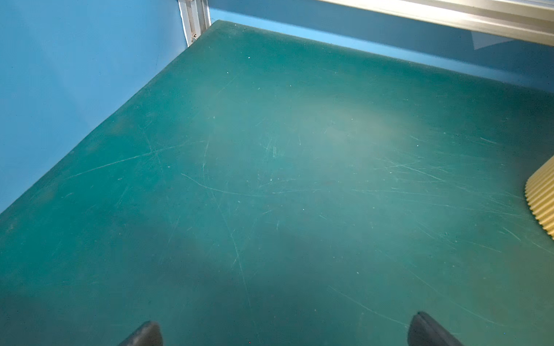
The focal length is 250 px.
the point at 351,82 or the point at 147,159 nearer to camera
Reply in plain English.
The point at 147,159 is the nearer one.

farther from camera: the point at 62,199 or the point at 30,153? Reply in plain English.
The point at 30,153, by depth.

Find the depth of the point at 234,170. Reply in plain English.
About 0.216 metres from the camera.

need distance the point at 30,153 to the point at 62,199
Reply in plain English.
I get 0.071 metres.

